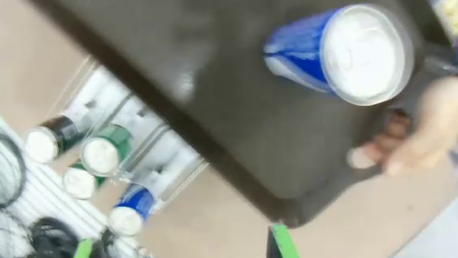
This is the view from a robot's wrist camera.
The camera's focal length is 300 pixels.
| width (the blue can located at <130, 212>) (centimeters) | 4.5 |
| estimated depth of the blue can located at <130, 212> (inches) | 15.1 |
